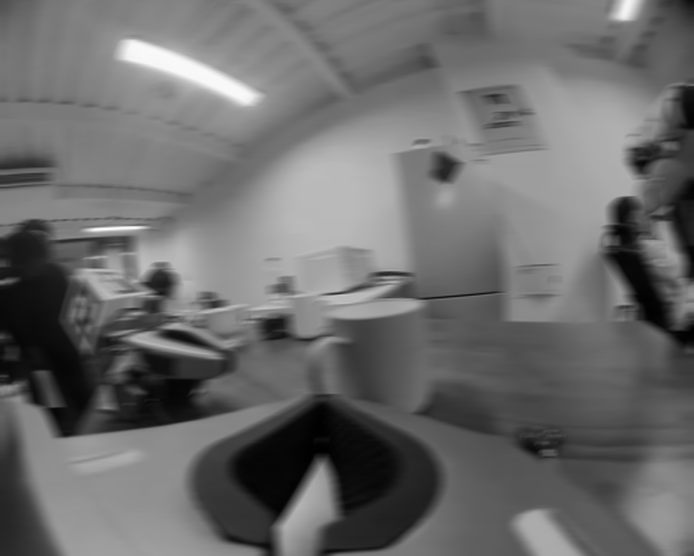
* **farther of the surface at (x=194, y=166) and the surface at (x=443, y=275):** The surface at (x=194, y=166).
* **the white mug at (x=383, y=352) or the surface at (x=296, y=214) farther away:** The surface at (x=296, y=214).
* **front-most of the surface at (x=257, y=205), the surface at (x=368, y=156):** The surface at (x=368, y=156).
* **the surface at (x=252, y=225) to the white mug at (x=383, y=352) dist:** 267cm.
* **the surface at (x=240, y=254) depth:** 255cm.
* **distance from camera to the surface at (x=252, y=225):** 241cm.
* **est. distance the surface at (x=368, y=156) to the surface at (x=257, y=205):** 146cm.
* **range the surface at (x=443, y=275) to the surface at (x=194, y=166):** 358cm.
